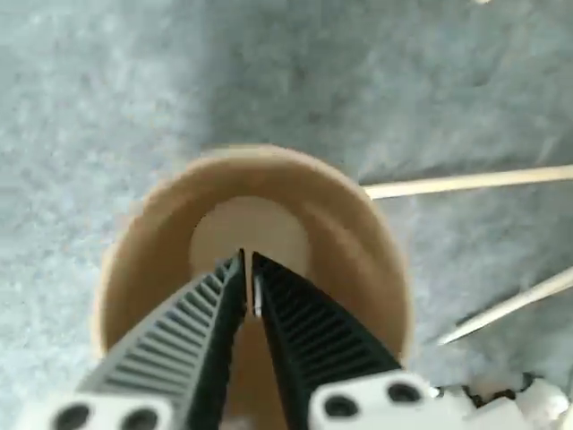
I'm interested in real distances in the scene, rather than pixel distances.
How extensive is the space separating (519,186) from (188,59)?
0.150 m

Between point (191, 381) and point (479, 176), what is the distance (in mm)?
150

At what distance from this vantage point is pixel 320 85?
157mm

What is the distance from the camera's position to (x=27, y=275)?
0.621ft

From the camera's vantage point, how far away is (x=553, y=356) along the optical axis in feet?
0.755

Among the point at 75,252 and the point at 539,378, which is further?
the point at 539,378

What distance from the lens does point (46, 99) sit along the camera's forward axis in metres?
0.156

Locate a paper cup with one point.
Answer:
[358,260]

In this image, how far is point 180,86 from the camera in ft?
0.510

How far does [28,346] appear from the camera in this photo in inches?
8.19

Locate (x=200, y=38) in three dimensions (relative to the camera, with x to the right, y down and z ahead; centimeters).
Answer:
(-3.1, -6.5, 14.8)

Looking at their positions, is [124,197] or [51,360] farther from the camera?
[51,360]

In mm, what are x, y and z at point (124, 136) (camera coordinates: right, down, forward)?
(-64, -32, 163)

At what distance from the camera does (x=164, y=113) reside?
0.523 feet

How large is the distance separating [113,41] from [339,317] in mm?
126

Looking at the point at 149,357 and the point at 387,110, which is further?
the point at 387,110

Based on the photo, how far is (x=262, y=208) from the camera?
0.184m

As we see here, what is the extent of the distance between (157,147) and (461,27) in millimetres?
128
